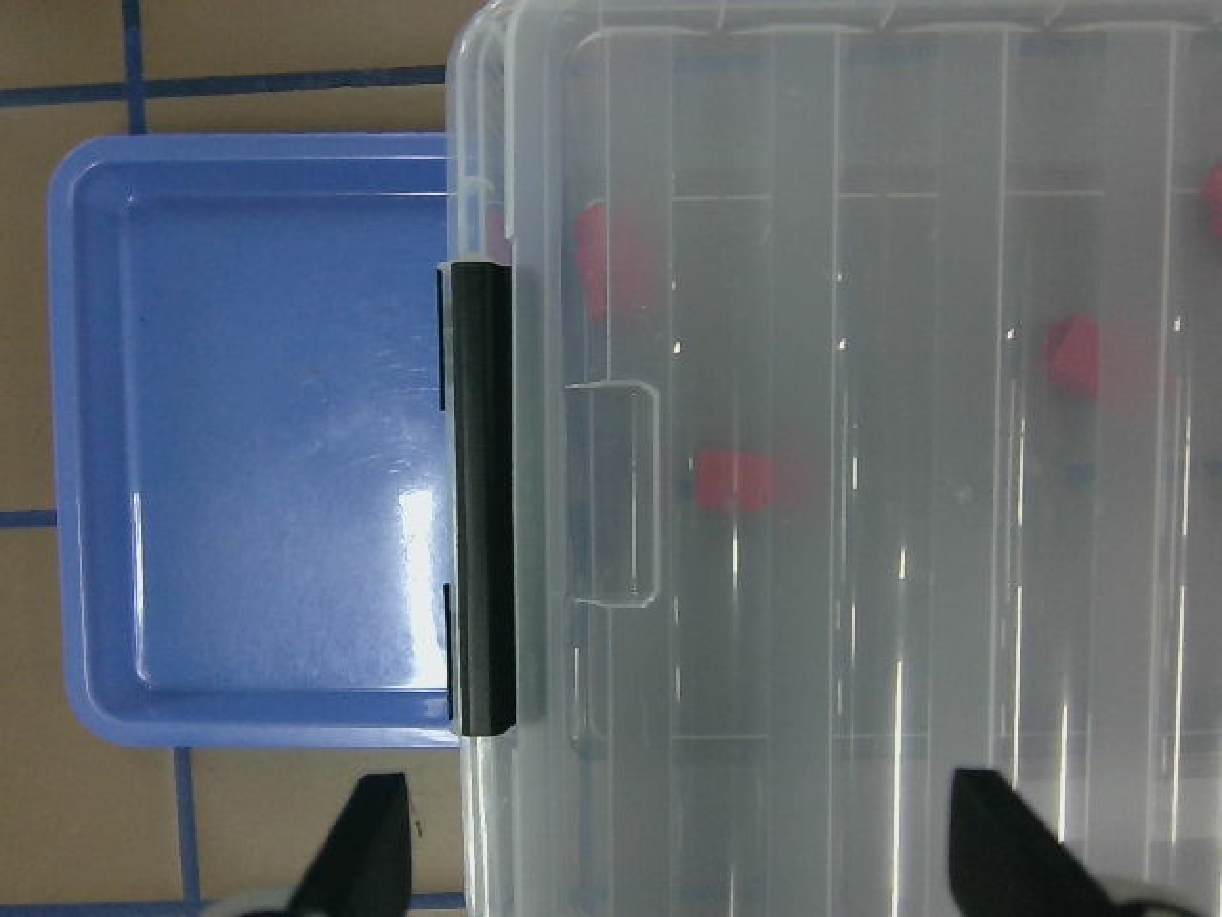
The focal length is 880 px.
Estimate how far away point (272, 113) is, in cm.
49.9
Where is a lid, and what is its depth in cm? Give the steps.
Pixel: (256, 549)
Opposite edges: (246, 136), (257, 743)
Size in the image = √((257 − 246)² + (743 − 136)²) = 607 px
Real size ≈ 33.5 cm
Depth = focal length × real size / size in the image = 880 × 33.5 / 607 = 48.6 cm
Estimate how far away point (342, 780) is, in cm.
51.7
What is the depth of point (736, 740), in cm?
36.5
